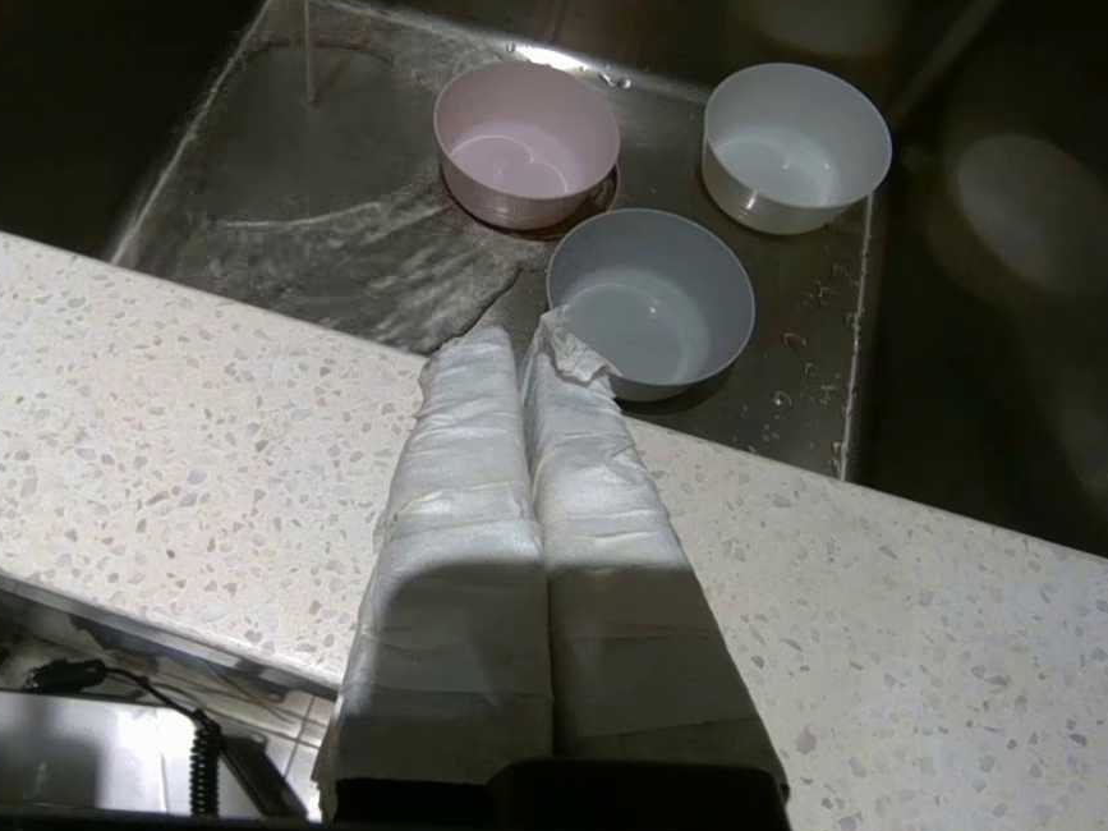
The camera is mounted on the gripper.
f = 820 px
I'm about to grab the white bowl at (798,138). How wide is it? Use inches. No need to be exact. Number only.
4

